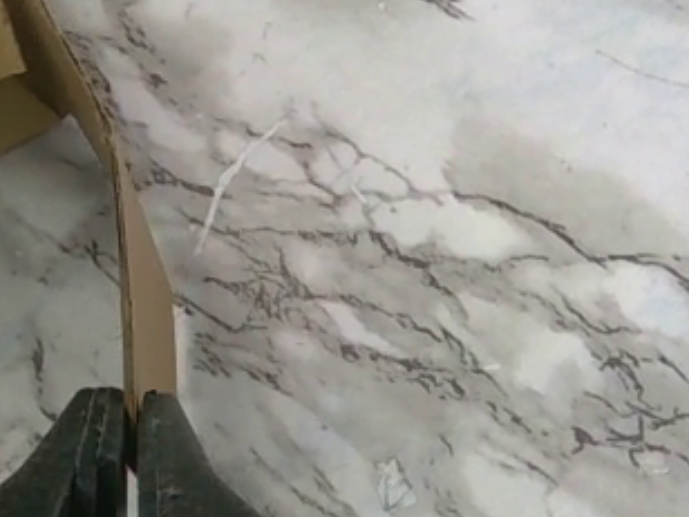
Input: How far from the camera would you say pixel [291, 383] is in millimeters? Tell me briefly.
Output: The depth of pixel [291, 383] is 231 mm.
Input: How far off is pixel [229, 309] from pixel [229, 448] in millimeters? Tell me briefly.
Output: The straight-line distance between pixel [229, 448] and pixel [229, 309] is 33 mm.
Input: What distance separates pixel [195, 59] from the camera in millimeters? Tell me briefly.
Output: The range from the camera to pixel [195, 59] is 250 mm.
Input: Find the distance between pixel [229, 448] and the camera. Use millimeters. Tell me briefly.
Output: In this image, the depth of pixel [229, 448] is roughly 227 mm.
